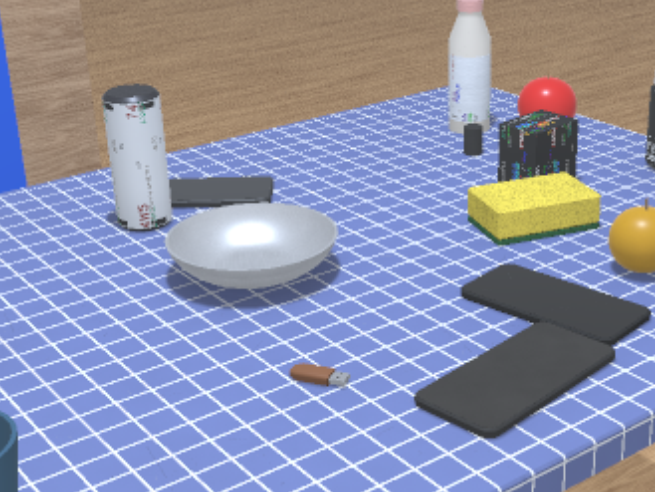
what's the gap in depth from point column 146, row 230 to the bottle at column 468, row 66
(Unit: m) Number only. 0.205
Pick the nearer of the phone at column 219, row 192 and point column 78, row 333. point column 78, row 333
How far does point column 486, row 279 lie from the point of view of this shot in m? Number only. 0.990
distance camera point column 94, row 218
(Unit: m) Number only. 1.179
How far apart, point to point, are point column 78, row 333 and the bottle at column 468, row 66 in m? Number only. 0.602
Point column 0, row 487 vs point column 612, row 341: is the first one nearer the camera? Reply YES or NO. YES
Is it more than 0.8 meters from the camera to point column 186, row 232? Reply YES or NO. YES
